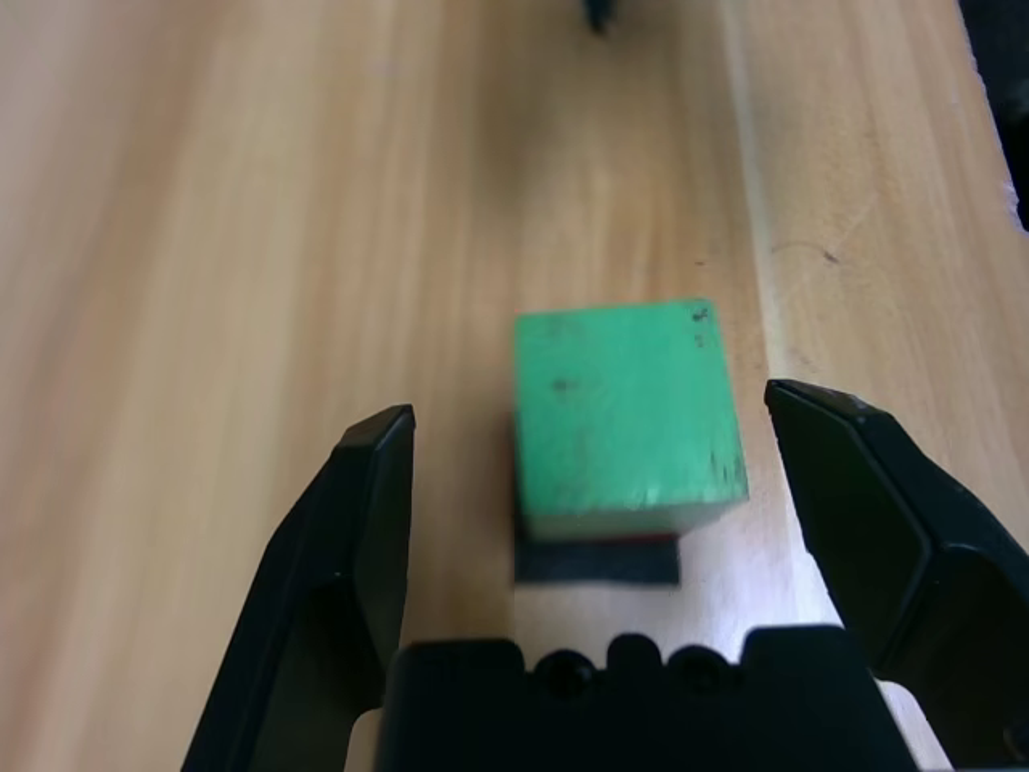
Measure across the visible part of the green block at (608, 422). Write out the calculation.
Real size ≈ 4.4 cm
Edge pixels: (518, 431), (733, 412)
Size in the image = sqrt((733 - 518)^2 + (431 - 412)^2) = 216 px
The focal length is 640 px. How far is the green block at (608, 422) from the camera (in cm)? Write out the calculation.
Depth = focal length * real size / size in the image = 640 * 4.4 / 216 = 13.0 cm
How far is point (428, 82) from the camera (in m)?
0.250
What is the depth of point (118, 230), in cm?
23.4
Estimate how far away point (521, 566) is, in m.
0.188
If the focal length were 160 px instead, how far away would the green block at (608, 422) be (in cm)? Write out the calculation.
Depth = focal length * real size / size in the image = 160 * 4.4 / 216 = 3.3 cm
